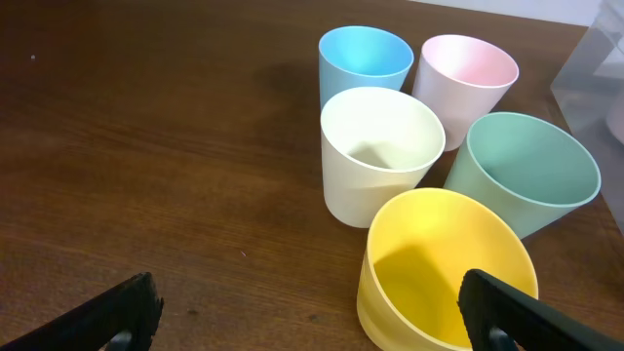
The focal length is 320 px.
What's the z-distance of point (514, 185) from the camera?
Around 24.0 centimeters
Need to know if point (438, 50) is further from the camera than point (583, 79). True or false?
False
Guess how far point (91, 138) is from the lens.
Around 28.9 centimeters
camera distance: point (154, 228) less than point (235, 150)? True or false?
True
